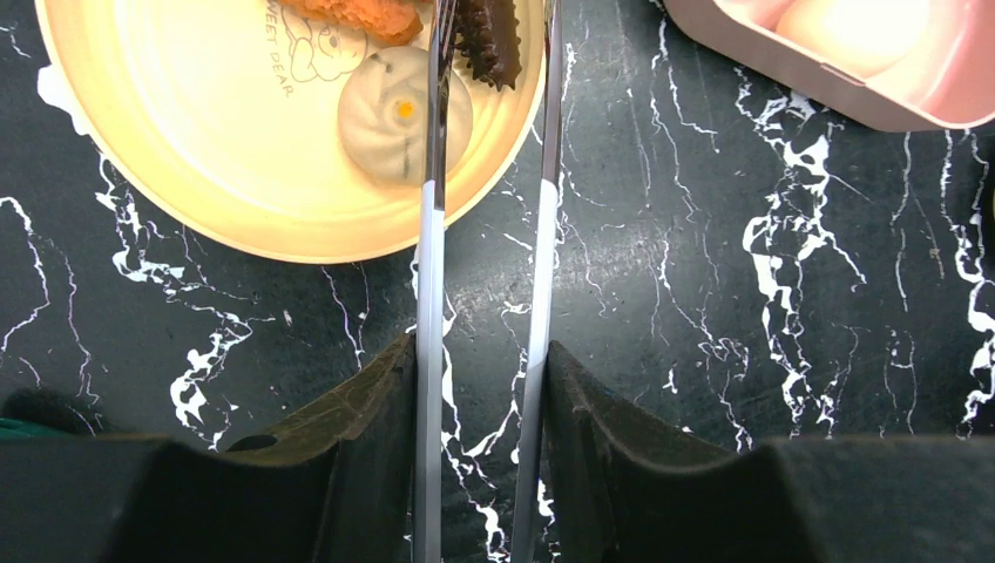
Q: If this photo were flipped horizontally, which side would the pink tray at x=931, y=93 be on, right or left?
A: left
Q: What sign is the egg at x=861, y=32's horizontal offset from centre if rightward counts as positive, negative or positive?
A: positive
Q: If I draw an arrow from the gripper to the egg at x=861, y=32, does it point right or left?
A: right
